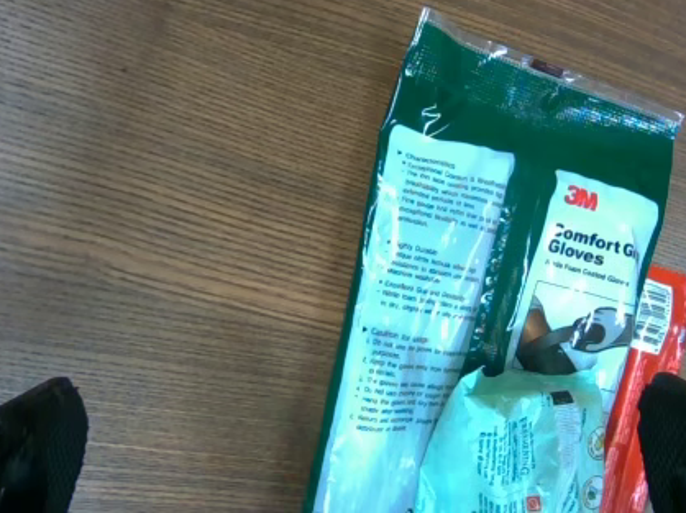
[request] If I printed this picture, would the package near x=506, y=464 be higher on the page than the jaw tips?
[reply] No.
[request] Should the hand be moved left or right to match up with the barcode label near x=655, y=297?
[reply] Right.
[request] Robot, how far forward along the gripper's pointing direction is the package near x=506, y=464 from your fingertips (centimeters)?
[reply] Approx. 5.4 cm.
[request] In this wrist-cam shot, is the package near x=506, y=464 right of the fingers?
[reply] Yes.
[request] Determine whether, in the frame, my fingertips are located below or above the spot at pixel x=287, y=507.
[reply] Above.
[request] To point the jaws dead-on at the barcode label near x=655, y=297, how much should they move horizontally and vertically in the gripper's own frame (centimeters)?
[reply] Right by 13.1 cm; down by 6.4 cm.
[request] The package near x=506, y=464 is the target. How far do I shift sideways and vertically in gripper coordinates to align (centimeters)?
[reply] Right by 4.8 cm; down by 8.2 cm.
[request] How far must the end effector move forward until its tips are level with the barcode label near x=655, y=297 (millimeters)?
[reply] Approx. 128 mm.
